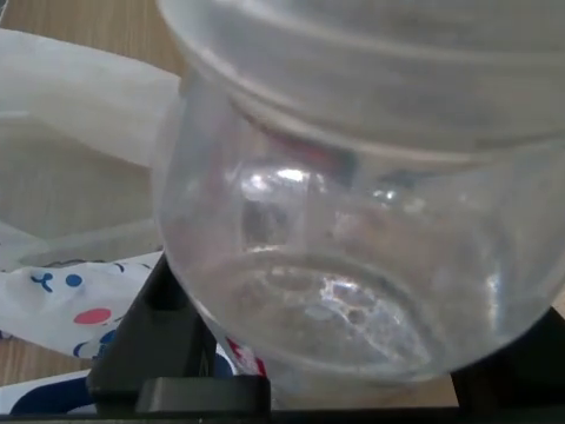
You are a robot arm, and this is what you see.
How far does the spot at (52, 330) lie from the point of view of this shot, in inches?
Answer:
6.1 inches
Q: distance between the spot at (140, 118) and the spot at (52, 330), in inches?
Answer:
6.5 inches
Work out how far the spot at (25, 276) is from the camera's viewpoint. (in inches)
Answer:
5.7 inches
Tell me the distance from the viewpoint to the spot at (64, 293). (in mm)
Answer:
150 millimeters
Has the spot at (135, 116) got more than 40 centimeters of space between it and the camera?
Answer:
No
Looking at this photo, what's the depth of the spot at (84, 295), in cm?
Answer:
15.4 centimeters
